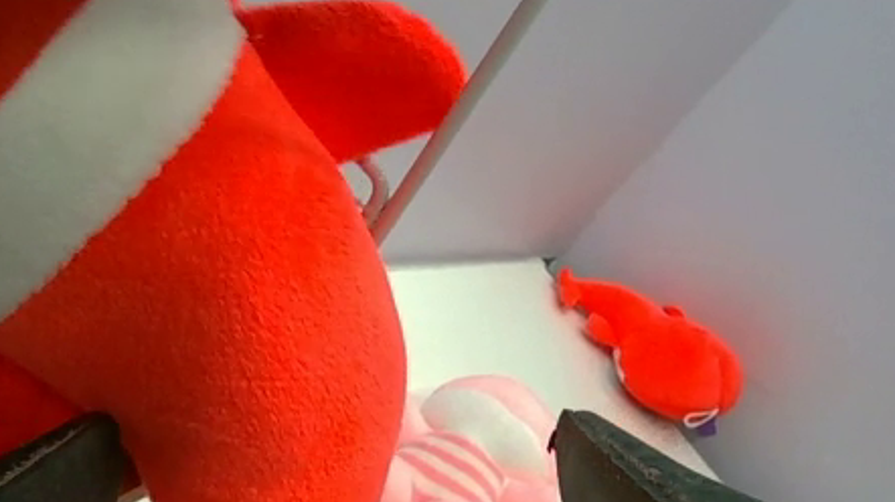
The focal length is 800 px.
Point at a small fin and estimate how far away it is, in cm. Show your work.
Position in the image: (369, 73)
Edge pixels: (321, 0), (412, 137)
Size in the image = √((412 - 321)² + (137 - 0)²) = 164 px
True size ≈ 3.1 cm
Distance from the camera = focal length × true size / size in the image = 800 × 3.1 / 164 = 15.1 cm
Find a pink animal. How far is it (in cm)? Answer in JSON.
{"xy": [472, 458], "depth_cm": 52.6}
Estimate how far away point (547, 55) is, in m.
0.635
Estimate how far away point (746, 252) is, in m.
0.812
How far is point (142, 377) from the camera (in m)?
0.135
